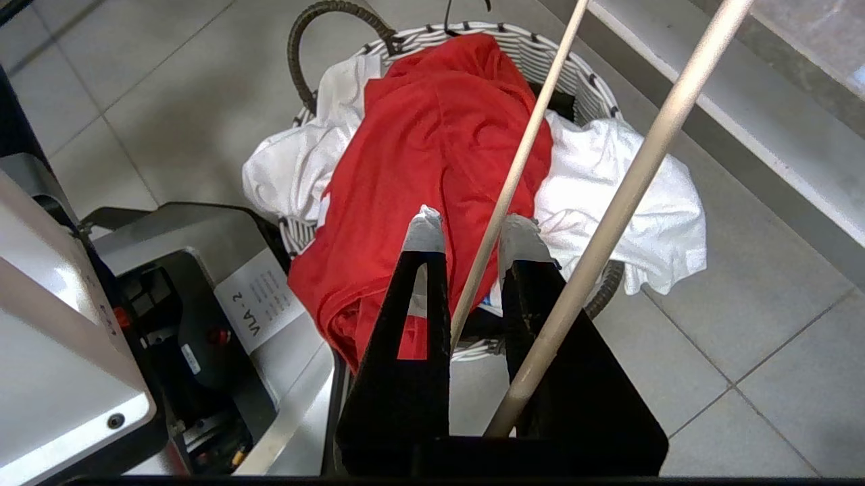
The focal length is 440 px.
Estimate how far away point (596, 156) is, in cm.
42.1
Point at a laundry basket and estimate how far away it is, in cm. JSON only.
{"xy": [530, 49], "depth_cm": 48.4}
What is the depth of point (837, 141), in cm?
56.2
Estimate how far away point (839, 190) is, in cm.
61.1
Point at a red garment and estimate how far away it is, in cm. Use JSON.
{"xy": [430, 150], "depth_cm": 41.2}
